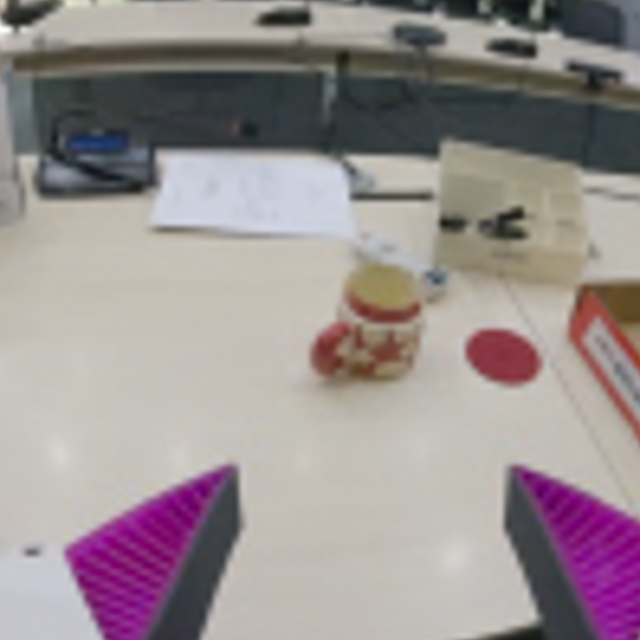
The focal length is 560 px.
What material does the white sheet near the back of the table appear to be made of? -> Paper
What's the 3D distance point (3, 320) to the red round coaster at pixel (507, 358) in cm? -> 59.0 cm.
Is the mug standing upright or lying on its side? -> Standing upright
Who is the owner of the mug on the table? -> The photo does not show who owns the mug.
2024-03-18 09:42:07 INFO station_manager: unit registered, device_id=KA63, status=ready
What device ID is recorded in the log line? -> KA63
